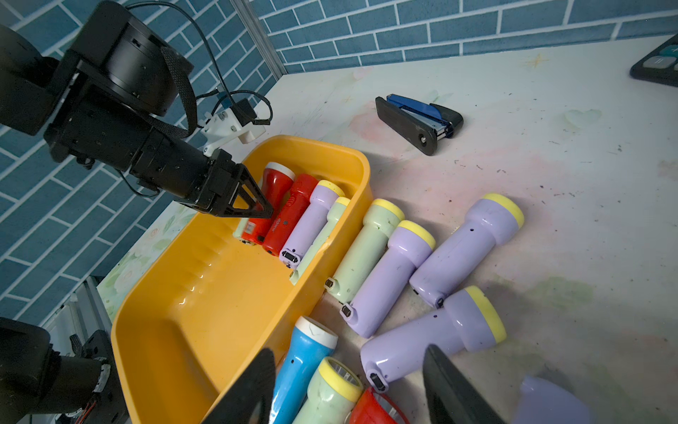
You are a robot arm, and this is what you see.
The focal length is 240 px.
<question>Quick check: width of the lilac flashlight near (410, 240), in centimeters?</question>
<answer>3.5cm.</answer>
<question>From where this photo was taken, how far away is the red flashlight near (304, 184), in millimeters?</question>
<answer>358mm.</answer>
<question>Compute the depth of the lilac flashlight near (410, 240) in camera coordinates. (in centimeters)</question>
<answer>25.1cm.</answer>
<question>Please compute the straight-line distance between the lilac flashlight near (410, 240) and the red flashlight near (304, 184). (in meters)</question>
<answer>0.181m.</answer>
